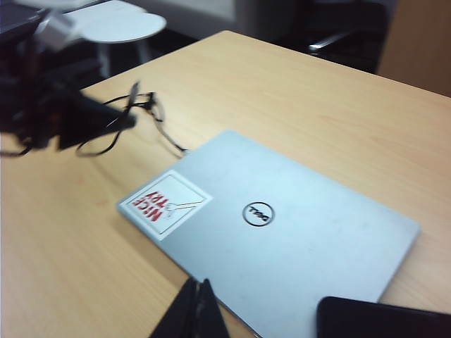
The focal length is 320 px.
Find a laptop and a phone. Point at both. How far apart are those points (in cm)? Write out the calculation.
Laptop: pixel (280, 237), depth: about 38.4 cm
Phone: pixel (342, 318), depth: about 30.1 cm
Offset in the image plane: about 7.2 cm
Depth offset = 38.4 - 30.1 = 8.3 cm
Straight-line distance = sqrt(offset in the image plane^2 + depth offset^2) = sqrt(7.2^2 + 8.3^2) = 11.0 cm
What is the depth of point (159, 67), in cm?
79.5
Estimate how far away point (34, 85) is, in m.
0.325
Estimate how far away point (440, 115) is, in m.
0.591
